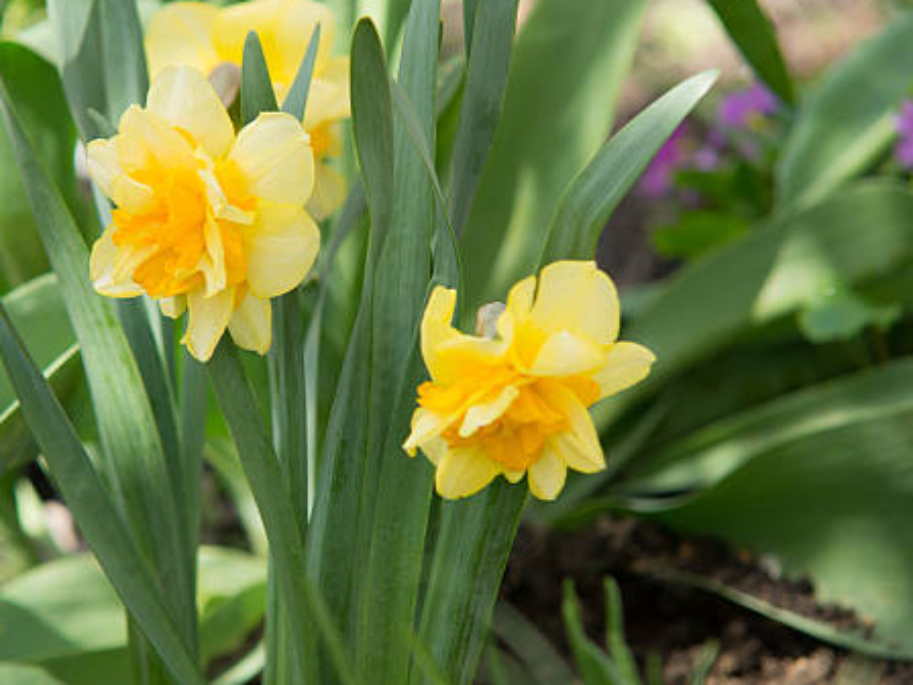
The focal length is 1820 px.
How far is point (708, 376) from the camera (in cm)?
78.9
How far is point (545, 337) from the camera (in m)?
0.448
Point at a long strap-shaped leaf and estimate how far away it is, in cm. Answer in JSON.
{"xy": [589, 82], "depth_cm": 70.2}
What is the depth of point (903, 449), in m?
0.619
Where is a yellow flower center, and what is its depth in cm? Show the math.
Location: (516, 418)
Endpoints: (418, 404), (594, 402)
Size in pixels = sqrt((594 - 418)**2 + (404 - 402)**2) = 176 px
True size ~ 4.3 cm
Distance from the camera = focal length * true size / size in pixels = 1820 * 4.3 / 176 = 44.5 cm
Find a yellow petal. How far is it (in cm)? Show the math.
Location: (274, 31)
Endpoints: (212, 31), (331, 31)
Size in pixels = 331 - 212 = 119 px
True size ~ 3.4 cm
Distance from the camera = focal length * true size / size in pixels = 1820 * 3.4 / 119 = 52.0 cm
